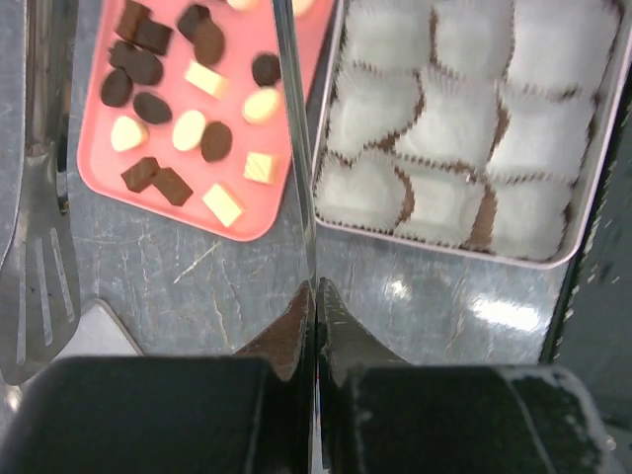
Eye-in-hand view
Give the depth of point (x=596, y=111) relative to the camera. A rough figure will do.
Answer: 26 cm
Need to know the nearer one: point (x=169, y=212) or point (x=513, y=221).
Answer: point (x=513, y=221)
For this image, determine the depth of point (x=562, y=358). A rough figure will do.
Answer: 30 cm
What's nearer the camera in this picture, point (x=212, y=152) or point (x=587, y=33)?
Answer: point (x=587, y=33)
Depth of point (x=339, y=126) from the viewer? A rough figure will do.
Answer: 30 cm
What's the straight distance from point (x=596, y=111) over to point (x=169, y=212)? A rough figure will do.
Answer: 36 cm
